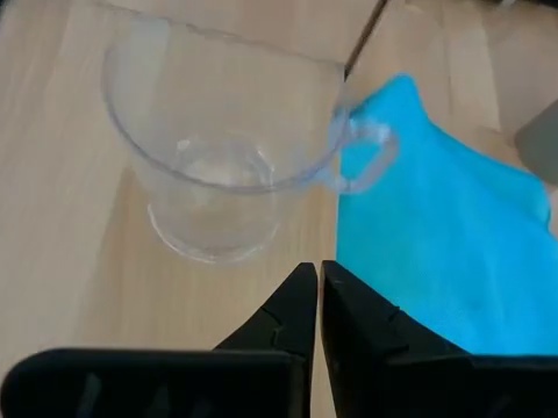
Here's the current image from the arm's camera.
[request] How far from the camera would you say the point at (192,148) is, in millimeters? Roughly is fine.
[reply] 198
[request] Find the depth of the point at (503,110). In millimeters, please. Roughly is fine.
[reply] 328
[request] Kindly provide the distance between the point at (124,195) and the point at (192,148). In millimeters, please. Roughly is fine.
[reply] 42
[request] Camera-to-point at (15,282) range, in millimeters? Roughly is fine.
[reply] 158
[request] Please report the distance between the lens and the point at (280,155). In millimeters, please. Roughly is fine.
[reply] 208
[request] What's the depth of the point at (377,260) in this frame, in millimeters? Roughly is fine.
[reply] 229
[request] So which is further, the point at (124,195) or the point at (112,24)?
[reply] point at (112,24)
